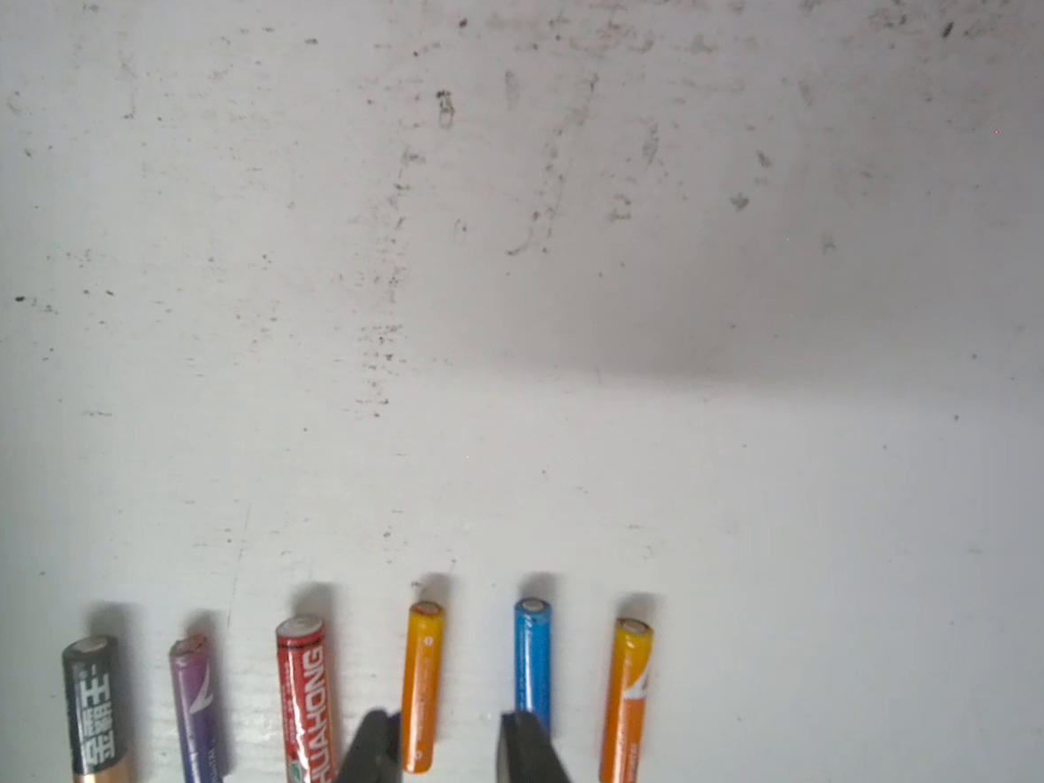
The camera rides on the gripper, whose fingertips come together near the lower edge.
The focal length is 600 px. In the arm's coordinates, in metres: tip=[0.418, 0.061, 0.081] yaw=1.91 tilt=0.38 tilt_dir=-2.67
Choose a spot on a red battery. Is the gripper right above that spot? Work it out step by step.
Red battery: pixel (310, 771)
Spot straight below the gripper: (451, 575)
Error right in the image ~ -0.037 m
Error up in the image ~ -0.048 m
Image right, in the arm's axes = (cos(yaw), sin(yaw)) = (cos(1.91), sin(1.91)) = (-0.333, 0.943)
Image up, in the arm's axes = (-sin(yaw), cos(yaw)) = (-0.943, -0.333)
Move = error right * image right + error up * image up = -0.037 * (-0.333, 0.943) + (-0.048) * (-0.943, -0.333) = (0.058, -0.019) m
Goal = tip + move = (0.418, 0.061) + (0.058, -0.019) = (0.476, 0.042) m
Distance to move = sqrt(0.058**2 + (-0.019)**2) = 0.061 m
Lined up (within 0.02 m)? 0.061 >= 0.02, so no
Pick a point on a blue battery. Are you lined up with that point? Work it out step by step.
Blue battery: pixel (531, 612)
Spot straight below the gripper: (451, 575)
Error right in the image ~ 0.021 m
Error up in the image ~ -0.006 m
Image right, in the arm's axes = (cos(yaw), sin(yaw)) = (cos(1.91), sin(1.91)) = (-0.333, 0.943)
Image up, in the arm's axes = (-sin(yaw), cos(yaw)) = (-0.943, -0.333)
Move = error right * image right + error up * image up = 0.021 * (-0.333, 0.943) + (-0.006) * (-0.943, -0.333) = (-0.001, 0.022) m
Goal = tip + move = (0.418, 0.061) + (-0.001, 0.022) = (0.417, 0.083) m
Distance to move = sqrt((-0.001)**2 + 0.022**2) = 0.022 m
Lined up (within 0.02 m)? 0.022 >= 0.02, so no
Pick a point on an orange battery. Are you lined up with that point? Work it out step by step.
Orange battery: pixel (632, 641)
Spot straight below the gripper: (451, 575)
Error right in the image ~ 0.048 m
Error up in the image ~ -0.013 m
Image right, in the arm's axes = (cos(yaw), sin(yaw)) = (cos(1.91), sin(1.91)) = (-0.333, 0.943)
Image up, in the arm's axes = (-sin(yaw), cos(yaw)) = (-0.943, -0.333)
Move = error right * image right + error up * image up = 0.048 * (-0.333, 0.943) + (-0.013) * (-0.943, -0.333) = (-0.004, 0.050) m
Goal = tip + move = (0.418, 0.061) + (-0.004, 0.050) = (0.414, 0.111) m
Distance to move = sqrt((-0.004)**2 + 0.050**2) = 0.050 m
Lined up (within 0.02 m)? 0.050 >= 0.02, so no
